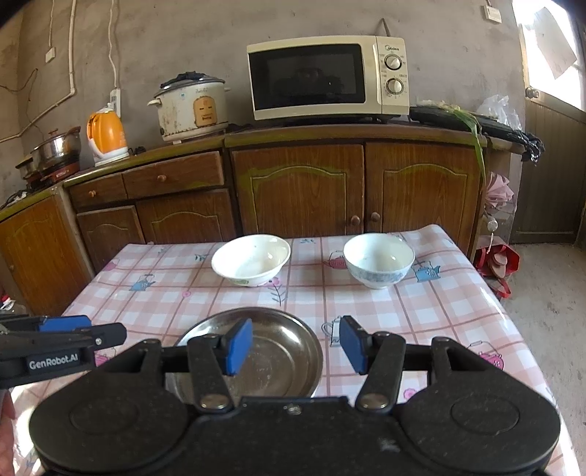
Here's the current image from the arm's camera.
If this photo were rotated 360 degrees, which side would the rice cooker be on, right or left?
=> left
If both sat the same distance from one lamp, which of the microwave at (x=314, y=75) or the white bowl at (x=249, y=260) would cast the larger shadow?
=> the microwave
Would the orange kettle appear on the right or left if this photo were shown mirrored?
=> right
